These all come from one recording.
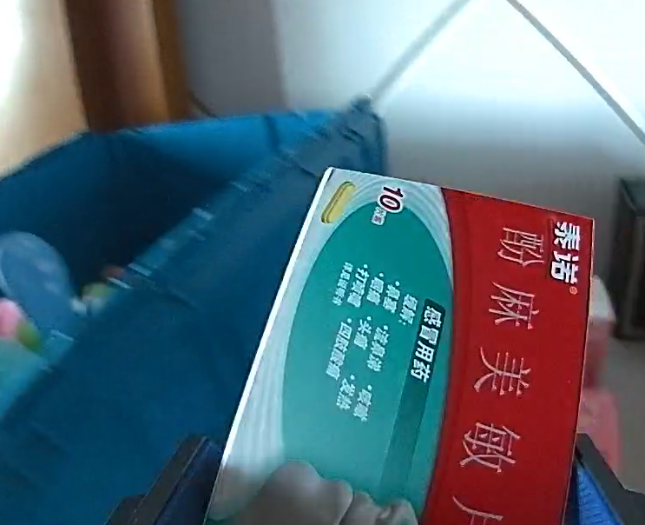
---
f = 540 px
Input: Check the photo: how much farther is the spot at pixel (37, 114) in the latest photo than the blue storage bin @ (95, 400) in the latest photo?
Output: approx. 53.3 centimeters
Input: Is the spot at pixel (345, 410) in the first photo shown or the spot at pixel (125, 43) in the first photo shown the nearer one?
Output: the spot at pixel (345, 410) in the first photo shown
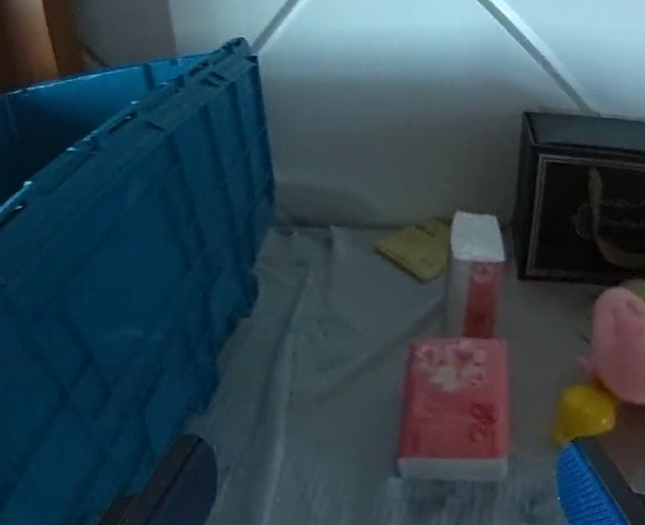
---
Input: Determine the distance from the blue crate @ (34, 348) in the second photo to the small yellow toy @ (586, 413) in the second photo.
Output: approx. 40.2 centimeters
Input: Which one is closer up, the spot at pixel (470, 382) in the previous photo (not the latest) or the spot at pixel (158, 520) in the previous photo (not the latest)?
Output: the spot at pixel (158, 520) in the previous photo (not the latest)
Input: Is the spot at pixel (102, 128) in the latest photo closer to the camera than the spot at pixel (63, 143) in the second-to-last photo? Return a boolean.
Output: true
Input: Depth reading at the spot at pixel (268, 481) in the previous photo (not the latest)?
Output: approx. 10.2 centimeters
